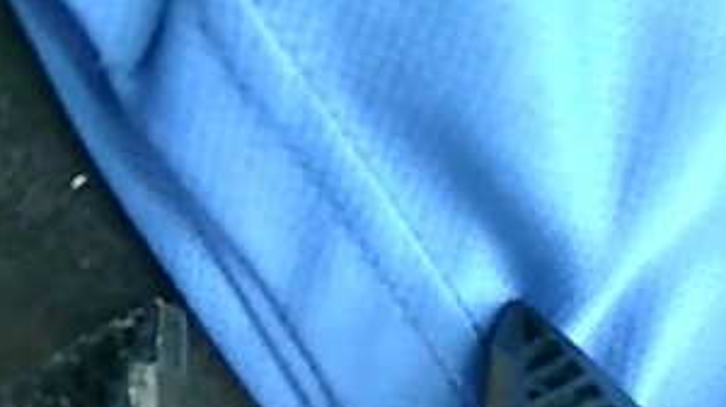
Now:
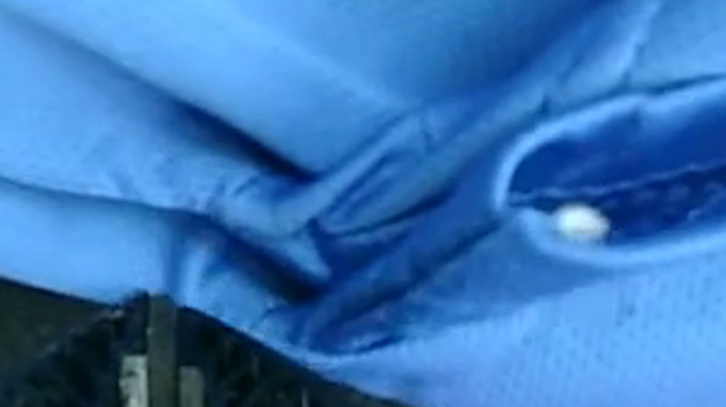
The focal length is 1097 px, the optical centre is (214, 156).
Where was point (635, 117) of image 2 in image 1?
out of view
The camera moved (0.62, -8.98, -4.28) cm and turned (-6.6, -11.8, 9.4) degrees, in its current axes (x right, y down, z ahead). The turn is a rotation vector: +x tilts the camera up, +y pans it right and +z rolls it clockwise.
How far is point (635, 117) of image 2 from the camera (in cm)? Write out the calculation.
In image 1: out of view, so can't triangulate
Depth by eye ≈ 11.5 cm
